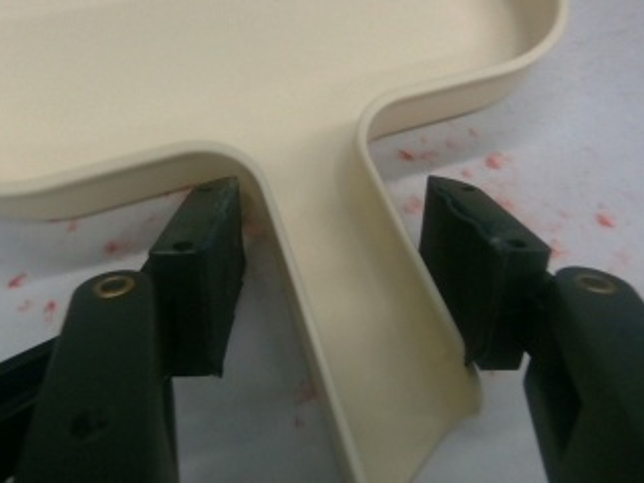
### The surface at (314, 121) to the dustpan @ (216, 91), how far, in centimeters? Just the number.
3.1

### In terms of distance from the camera, does the surface at (353, 141) exceed the surface at (502, 335)?
yep

### Which is closer: the dustpan @ (216, 91), the surface at (320, 367)?
surface at (320, 367)

### If you measured straight from the surface at (401, 194) to the surface at (393, 147) with a ruler, what would you get, in centimeters? Just the number.
1.5

### Can you tell how far the surface at (401, 194) is from the camera, in centimeters? Just the number.
11.8

### Distance of the surface at (192, 222) from the lens, in centimeters? Just the number.
8.2

### Give an estimate of the distance between the surface at (502, 335) and the surface at (192, 222). Give it in centimeters. Just the number.
6.0

### I want to know how far the surface at (314, 121) is from the camera. Give it in centimeters. Just the number.
12.7

